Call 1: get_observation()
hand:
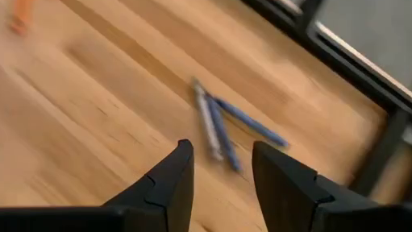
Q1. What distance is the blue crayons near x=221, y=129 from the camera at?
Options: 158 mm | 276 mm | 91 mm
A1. 276 mm

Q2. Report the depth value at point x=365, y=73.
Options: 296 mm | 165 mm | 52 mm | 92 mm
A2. 296 mm

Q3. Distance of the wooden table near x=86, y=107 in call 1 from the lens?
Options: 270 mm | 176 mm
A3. 270 mm

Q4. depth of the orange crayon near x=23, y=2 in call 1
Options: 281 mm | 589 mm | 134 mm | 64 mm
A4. 281 mm

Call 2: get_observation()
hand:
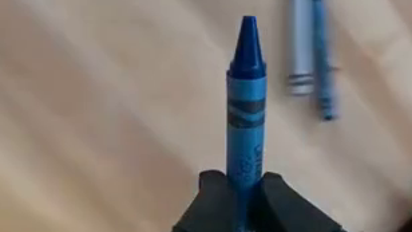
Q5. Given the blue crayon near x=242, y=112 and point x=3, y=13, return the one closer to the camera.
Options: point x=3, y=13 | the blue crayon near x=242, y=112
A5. the blue crayon near x=242, y=112

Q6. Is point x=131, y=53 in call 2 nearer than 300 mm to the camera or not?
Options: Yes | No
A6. Yes

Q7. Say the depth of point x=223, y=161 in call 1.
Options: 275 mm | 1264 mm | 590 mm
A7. 275 mm

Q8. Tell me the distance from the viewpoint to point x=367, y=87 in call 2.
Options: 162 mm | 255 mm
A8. 255 mm

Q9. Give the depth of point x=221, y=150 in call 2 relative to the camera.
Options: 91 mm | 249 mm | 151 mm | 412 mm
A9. 249 mm

